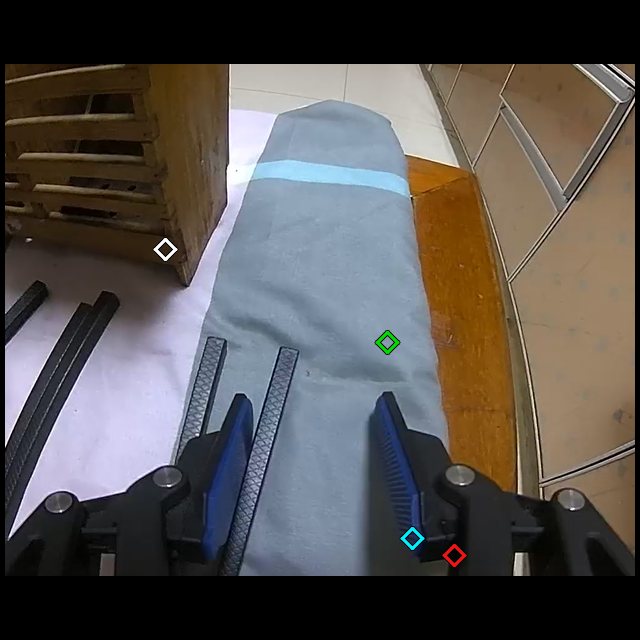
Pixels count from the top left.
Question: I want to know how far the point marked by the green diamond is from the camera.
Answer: 141 millimetres

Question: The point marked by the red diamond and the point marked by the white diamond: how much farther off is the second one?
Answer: 77 millimetres

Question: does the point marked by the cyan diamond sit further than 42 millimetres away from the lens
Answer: Yep

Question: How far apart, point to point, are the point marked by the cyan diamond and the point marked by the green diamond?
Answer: 82 millimetres

